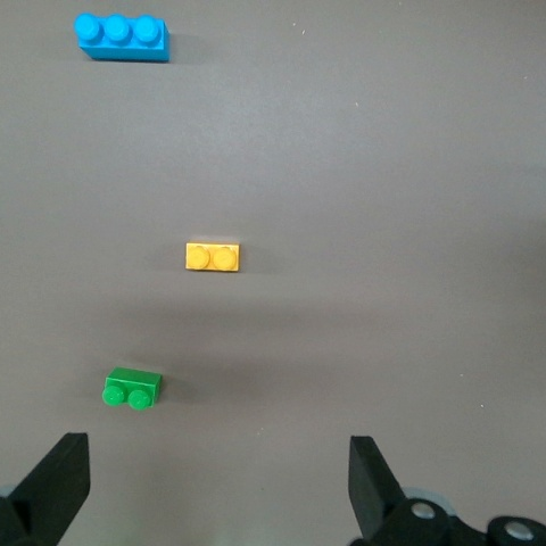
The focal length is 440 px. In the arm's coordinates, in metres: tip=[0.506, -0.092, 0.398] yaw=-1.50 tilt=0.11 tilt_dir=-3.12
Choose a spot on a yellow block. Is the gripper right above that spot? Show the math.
Yellow block: pixel (204, 256)
Going straight down, the gripper lands at: (242, 265)
Offset right in the image ≈ -0.045 m
Offset up in the image ≈ 0.017 m
Image right, in the arm's axes = (cos(yaw), sin(yaw)) = (cos(-1.50), sin(-1.50)) = (0.071, -0.997)
Image up, in the arm's axes = (-sin(yaw), cos(yaw)) = (0.997, 0.071)
Move = offset right × image right + offset up × image up = -0.045 × (0.071, -0.997) + 0.017 × (0.997, 0.071) = (0.014, 0.046) m
New position = tip + move = (0.506, -0.092) + (0.014, 0.046) = (0.520, -0.046) m
Distance to move = √(0.014² + 0.046²) = 0.048 m
Lined up (within 0.02 m)? 0.048 ≥ 0.02, so no
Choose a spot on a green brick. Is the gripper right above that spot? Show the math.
Green brick: pixel (135, 387)
Going straight down, the gripper lands at: (242, 265)
Offset right in the image ≈ -0.133 m
Offset up in the image ≈ -0.142 m
Image right, in the arm's axes = (cos(yaw), sin(yaw)) = (cos(-1.50), sin(-1.50)) = (0.071, -0.997)
Image up, in the arm's axes = (-sin(yaw), cos(yaw)) = (0.997, 0.071)
Move = offset right × image right + offset up × image up = -0.133 × (0.071, -0.997) + (-0.142) × (0.997, 0.071) = (-0.151, 0.123) m
New position = tip + move = (0.506, -0.092) + (-0.151, 0.123) = (0.355, 0.031) m
Distance to move = √((-0.151)² + 0.123²) = 0.195 m
Lined up (within 0.02 m)? 0.195 ≥ 0.02, so no
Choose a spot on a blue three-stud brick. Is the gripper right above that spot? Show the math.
Blue three-stud brick: pixel (115, 36)
Going straight down, the gripper lands at: (242, 265)
Offset right in the image ≈ -0.126 m
Offset up in the image ≈ 0.252 m
Image right, in the arm's axes = (cos(yaw), sin(yaw)) = (cos(-1.50), sin(-1.50)) = (0.071, -0.997)
Image up, in the arm's axes = (-sin(yaw), cos(yaw)) = (0.997, 0.071)
Move = offset right × image right + offset up × image up = -0.126 × (0.071, -0.997) + 0.252 × (0.997, 0.071) = (0.242, 0.144) m
New position = tip + move = (0.506, -0.092) + (0.242, 0.144) = (0.748, 0.052) m
Distance to move = √(0.242² + 0.144²) = 0.282 m
Lined up (within 0.02 m)? 0.282 ≥ 0.02, so no
